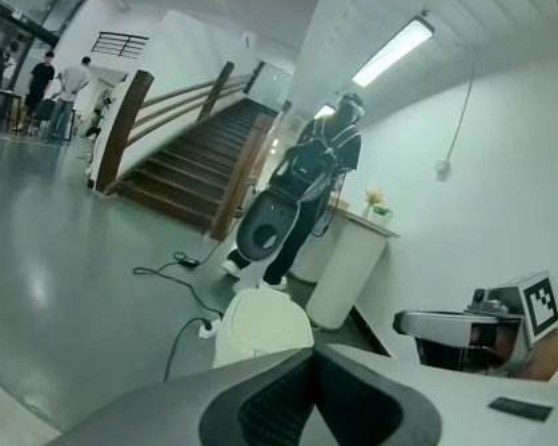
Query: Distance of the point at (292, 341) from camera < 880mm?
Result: Yes
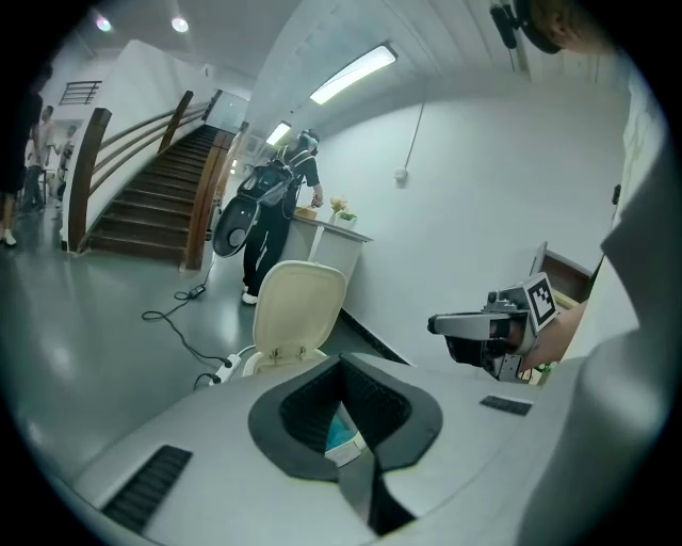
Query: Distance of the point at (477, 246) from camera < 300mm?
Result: No
